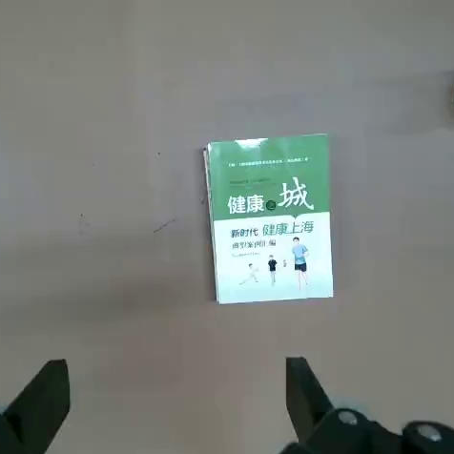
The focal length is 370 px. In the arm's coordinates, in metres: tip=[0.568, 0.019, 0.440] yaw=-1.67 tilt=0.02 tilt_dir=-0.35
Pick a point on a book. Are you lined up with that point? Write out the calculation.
Book: pixel (268, 183)
Going straight down, the gripper lands at: (195, 237)
Offset right in the picture ≈ 0.107 m
Offset up in the picture ≈ 0.083 m
Picture right, in the arm's axes = (cos(yaw), sin(yaw)) = (cos(-1.67), sin(-1.67)) = (-0.099, -0.995)
Picture up, in the arm's axes = (-sin(yaw), cos(yaw)) = (0.995, -0.099)
Move = offset right * picture right + offset up * picture up = 0.107 * (-0.099, -0.995) + 0.083 * (0.995, -0.099) = (0.072, -0.115) m
Goal = tip + move = (0.568, 0.019) + (0.072, -0.115) = (0.640, -0.096) m
Length of the move = sqrt(0.072^2 + (-0.115)^2) = 0.136 m
Lined up (within 0.02 m)? 0.136 >= 0.02, so no
